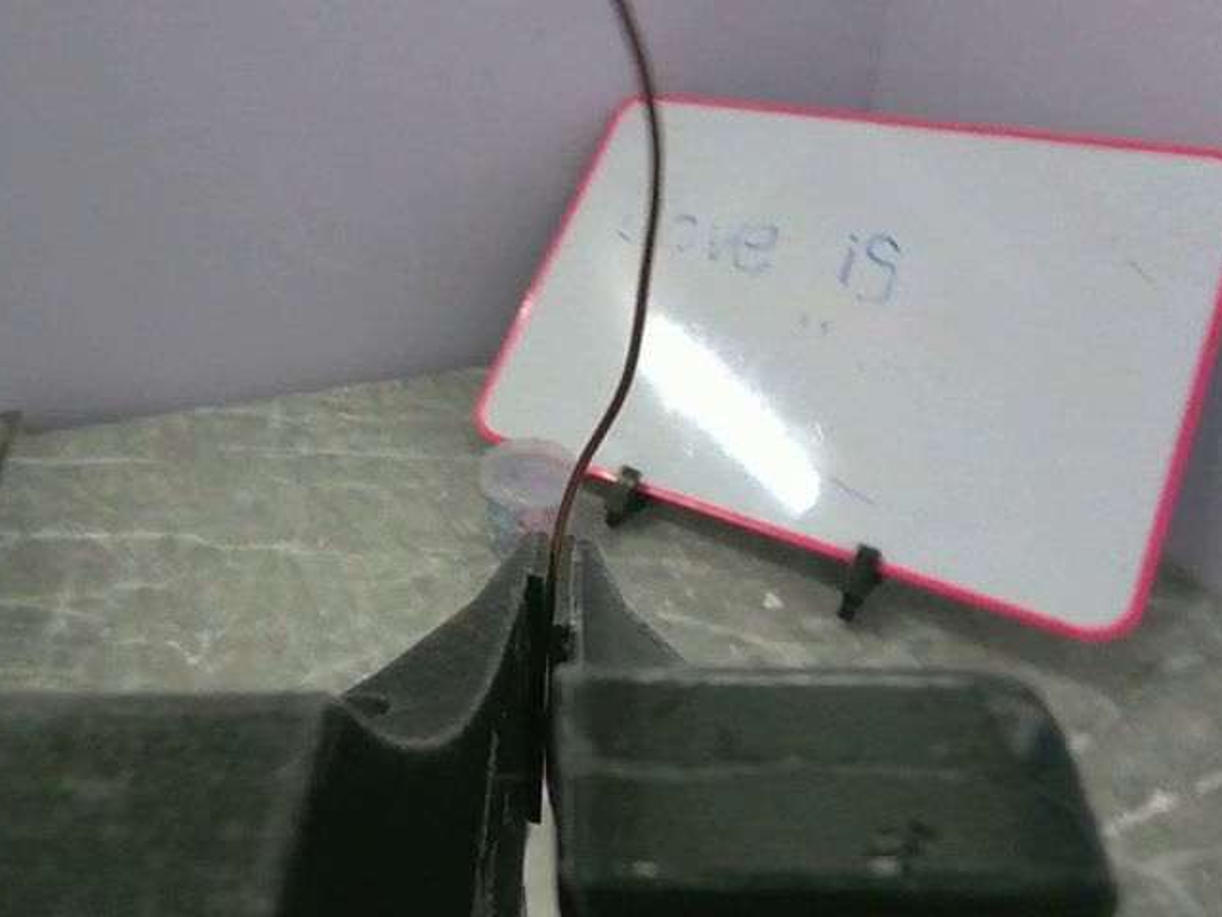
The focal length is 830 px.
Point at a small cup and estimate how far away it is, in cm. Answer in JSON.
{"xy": [527, 467], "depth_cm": 49.4}
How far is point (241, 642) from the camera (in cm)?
44.2
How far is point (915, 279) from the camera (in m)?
0.513
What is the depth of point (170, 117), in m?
0.529
